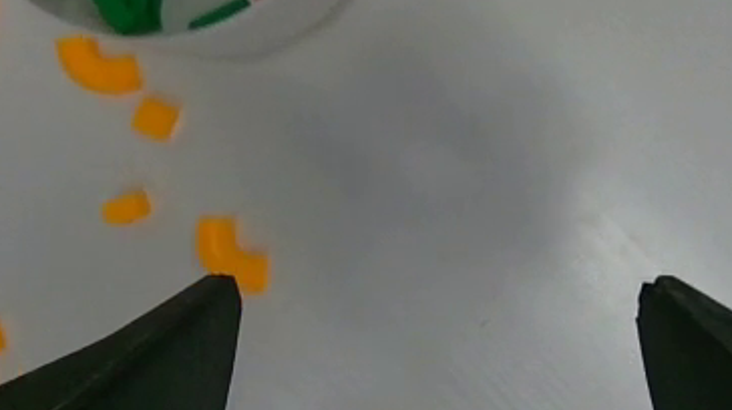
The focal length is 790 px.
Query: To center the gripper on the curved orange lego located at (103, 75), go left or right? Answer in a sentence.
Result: Aligning the TCP with the curved orange lego located at (103, 75) requires a shift to the left.
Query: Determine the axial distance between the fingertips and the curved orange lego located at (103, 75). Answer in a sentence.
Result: The forward offset of the curved orange lego located at (103, 75) from the gripper's fingertips along the tool axis is 8 in.
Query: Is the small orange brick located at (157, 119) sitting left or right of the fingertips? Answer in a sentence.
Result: Relative to my fingers, the small orange brick located at (157, 119) is on my left.
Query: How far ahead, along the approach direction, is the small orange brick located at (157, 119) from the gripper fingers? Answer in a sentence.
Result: The along-axis distance from the fingertips to the small orange brick located at (157, 119) works out to 7 in.
